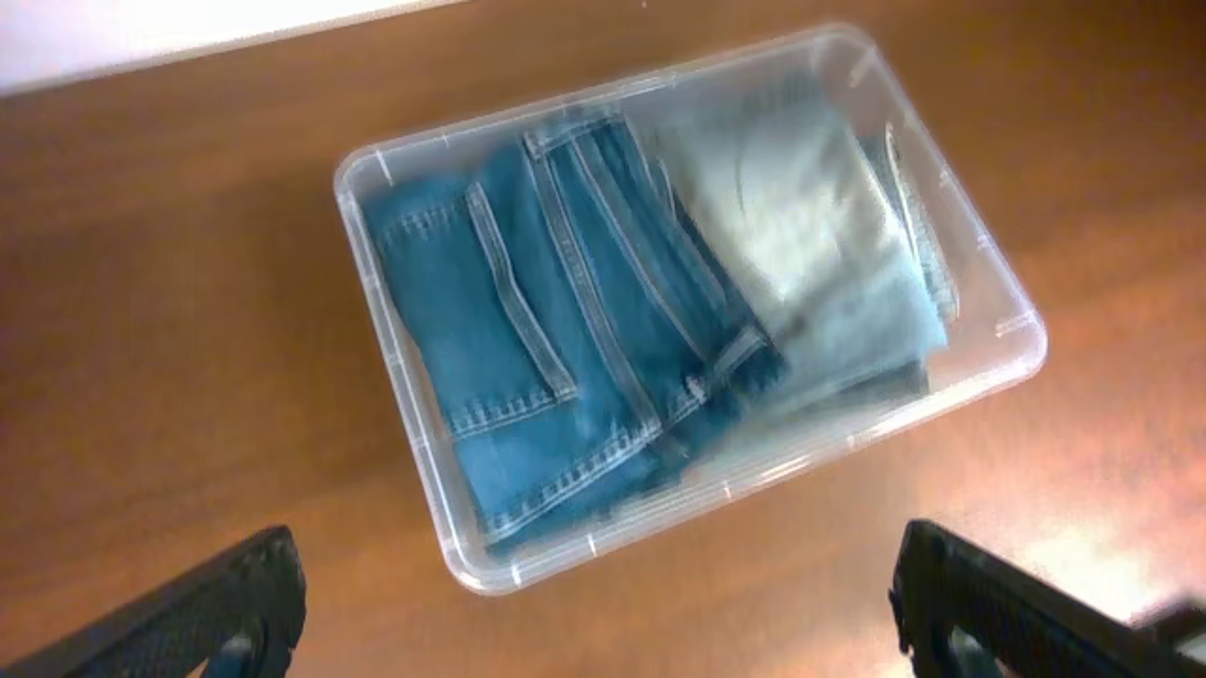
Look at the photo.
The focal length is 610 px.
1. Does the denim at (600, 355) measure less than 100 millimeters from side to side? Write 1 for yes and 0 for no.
0
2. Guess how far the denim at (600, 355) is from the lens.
366 millimeters.
